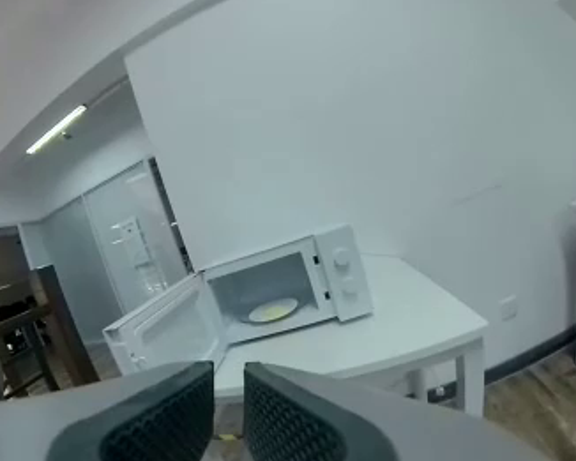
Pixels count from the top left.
Find the distance between point (x=278, y=433) and the camera. about 80 millimetres
Find the distance between point (x=313, y=204) and the camera. about 1117 millimetres
Find the distance between point (x=258, y=89) and the camera. about 1074 millimetres
